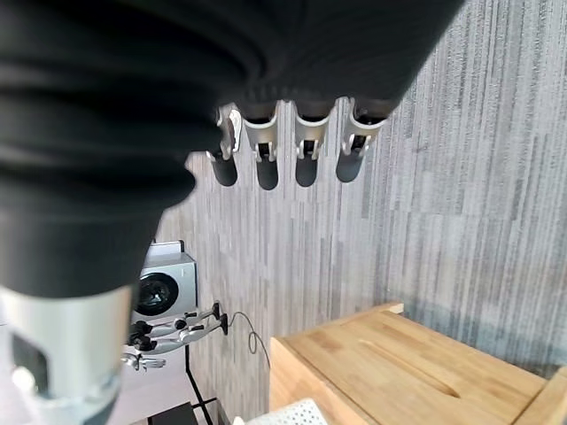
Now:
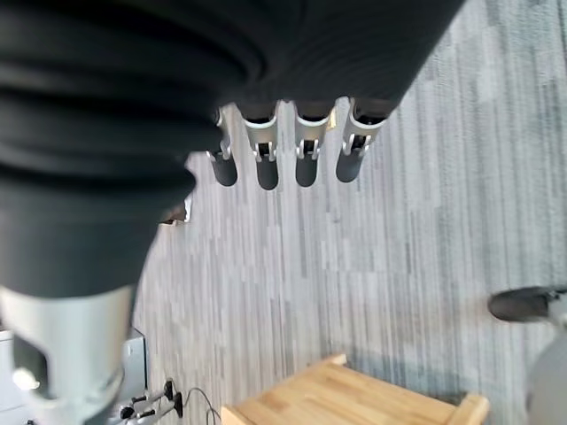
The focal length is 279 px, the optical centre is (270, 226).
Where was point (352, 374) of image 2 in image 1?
[412, 325]
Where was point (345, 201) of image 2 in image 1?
[436, 123]
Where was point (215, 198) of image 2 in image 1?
hidden
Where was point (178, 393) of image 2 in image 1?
[224, 314]
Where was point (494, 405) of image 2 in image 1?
out of view
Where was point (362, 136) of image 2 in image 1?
on the gripper
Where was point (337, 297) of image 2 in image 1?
[403, 242]
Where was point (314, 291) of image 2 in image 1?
[374, 233]
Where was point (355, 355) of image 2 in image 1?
[416, 306]
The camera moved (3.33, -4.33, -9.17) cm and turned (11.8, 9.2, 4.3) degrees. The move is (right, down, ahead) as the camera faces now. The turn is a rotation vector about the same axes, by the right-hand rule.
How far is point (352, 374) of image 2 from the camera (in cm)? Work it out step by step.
In image 1: (412, 325)
Lens distortion: small
Without the rotation = (412, 325) rotated by (-11.8, -9.2, -4.3) degrees = (379, 376)
Shift in x = 379 - 352 = 27 px
Pixels from centre = 379 - 270 = 109 px
Depth = (focal length * move right - pixels from centre * move ahead) / shift = (279 * 3.33 - 109 * (-9.17)) / 27 = (929.07 - (-999.53)) / 27 = 1928.6 / 27 = 71.4 cm
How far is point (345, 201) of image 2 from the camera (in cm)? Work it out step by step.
In image 1: (436, 123)
Lens distortion: small
Without the rotation = (436, 123) rotated by (-11.8, -9.2, -4.3) degrees = (368, 181)
Shift in x = 368 - 345 = 23 px
Pixels from centre = 368 - 270 = 98 px
Depth = (focal length * move right - pixels from centre * move ahead) / shift = (279 * 3.33 - 98 * (-9.17)) / 23 = (929.07 - (-898.66)) / 23 = 1827.73 / 23 = 79.5 cm
